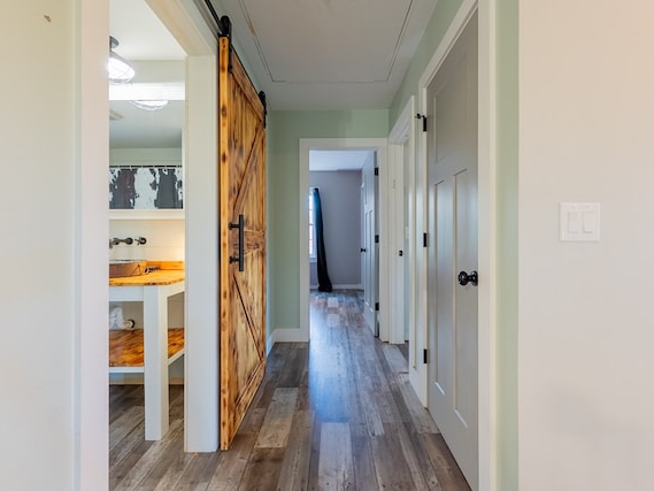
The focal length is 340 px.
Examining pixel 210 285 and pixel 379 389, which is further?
pixel 379 389

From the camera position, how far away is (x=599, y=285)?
107 centimetres

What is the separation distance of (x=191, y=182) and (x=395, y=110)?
2.21m

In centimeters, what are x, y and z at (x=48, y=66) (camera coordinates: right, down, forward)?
(-59, -38, 74)

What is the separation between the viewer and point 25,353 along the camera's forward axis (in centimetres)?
69

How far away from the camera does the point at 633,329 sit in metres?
1.07

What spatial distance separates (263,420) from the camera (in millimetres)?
2095

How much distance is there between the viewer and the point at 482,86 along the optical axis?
51.8 inches

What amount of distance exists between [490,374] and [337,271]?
6417 millimetres

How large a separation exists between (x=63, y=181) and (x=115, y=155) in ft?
6.52

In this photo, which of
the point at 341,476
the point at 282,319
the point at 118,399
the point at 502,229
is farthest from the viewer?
the point at 282,319

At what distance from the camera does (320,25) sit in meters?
2.16

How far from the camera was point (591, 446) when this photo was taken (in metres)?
1.09

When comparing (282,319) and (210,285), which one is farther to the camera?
(282,319)

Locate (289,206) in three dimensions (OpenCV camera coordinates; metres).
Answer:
(-0.41, -0.42, 3.70)

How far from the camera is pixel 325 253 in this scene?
7.64 meters

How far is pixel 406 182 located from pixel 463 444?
8.30ft

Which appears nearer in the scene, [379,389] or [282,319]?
[379,389]

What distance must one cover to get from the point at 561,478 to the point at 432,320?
3.45ft

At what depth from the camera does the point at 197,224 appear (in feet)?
5.79

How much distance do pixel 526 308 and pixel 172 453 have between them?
180cm

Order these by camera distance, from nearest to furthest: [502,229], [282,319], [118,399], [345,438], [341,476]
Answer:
[502,229], [341,476], [345,438], [118,399], [282,319]

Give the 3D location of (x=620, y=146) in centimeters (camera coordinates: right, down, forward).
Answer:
(91, -31, 106)
